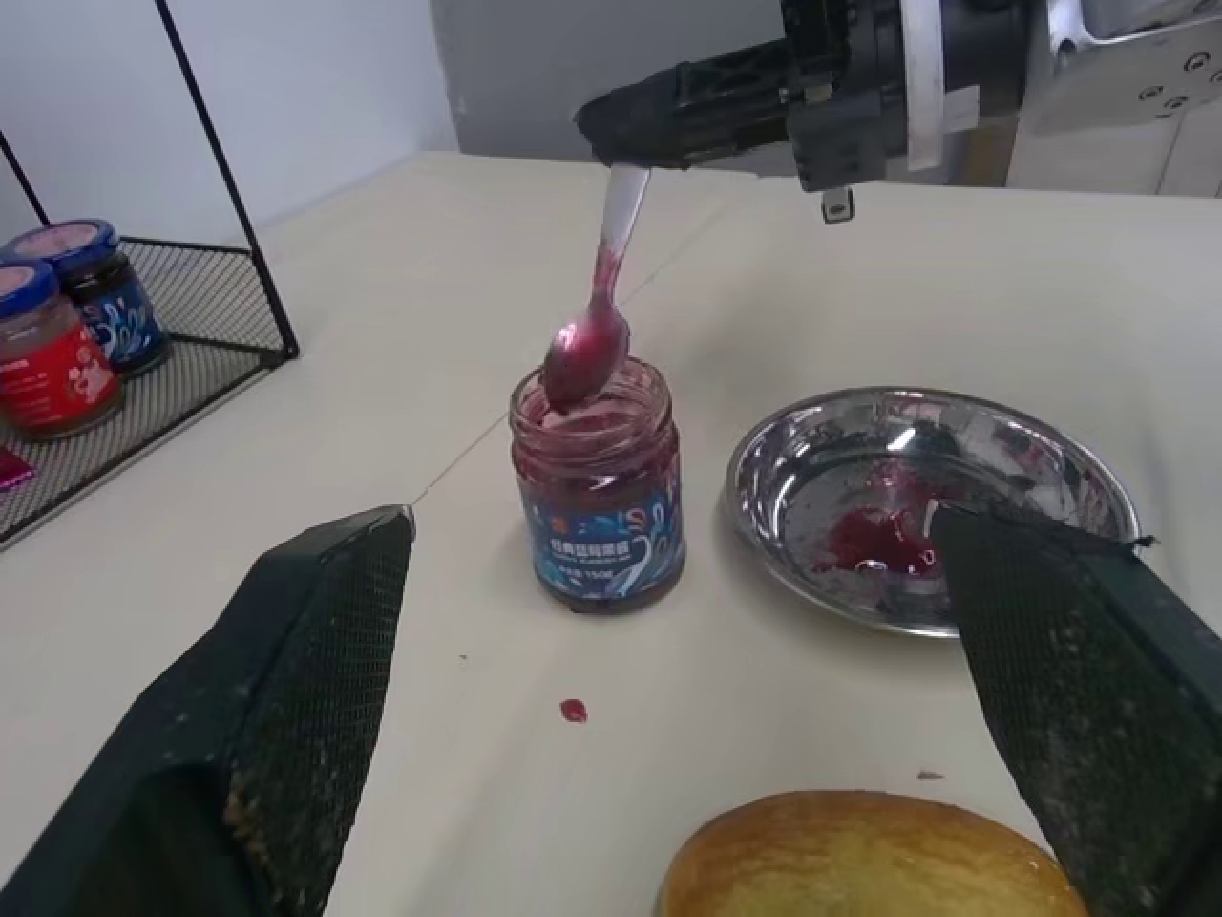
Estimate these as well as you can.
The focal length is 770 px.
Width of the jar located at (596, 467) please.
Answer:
0.052 m
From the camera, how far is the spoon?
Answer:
0.240 m
